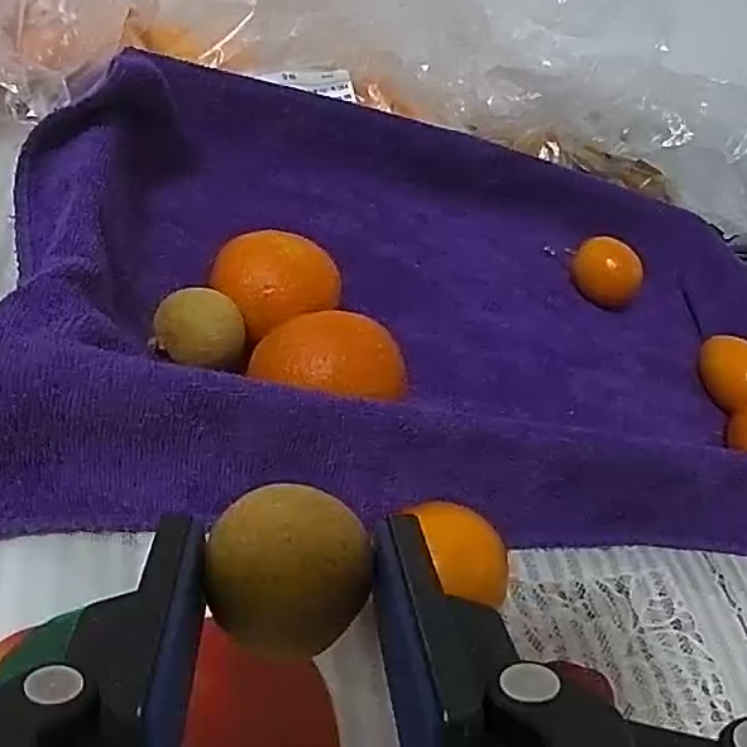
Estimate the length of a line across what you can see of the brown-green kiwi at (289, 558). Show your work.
True span ≈ 2.6 cm
Endpoints: (270, 653), (304, 485)
Span in the image = √((304 - 270)² + (653 - 485)²) = 171 px
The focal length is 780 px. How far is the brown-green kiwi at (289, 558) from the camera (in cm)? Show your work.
Depth = focal length · true span / span in the image = 780 · 2.6 / 171 = 11.9 cm
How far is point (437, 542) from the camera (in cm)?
16.7
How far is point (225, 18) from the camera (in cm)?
34.3
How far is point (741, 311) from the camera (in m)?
0.35
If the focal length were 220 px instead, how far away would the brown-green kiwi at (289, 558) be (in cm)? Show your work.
Depth = focal length · true span / span in the image = 220 · 2.6 / 171 = 3.3 cm
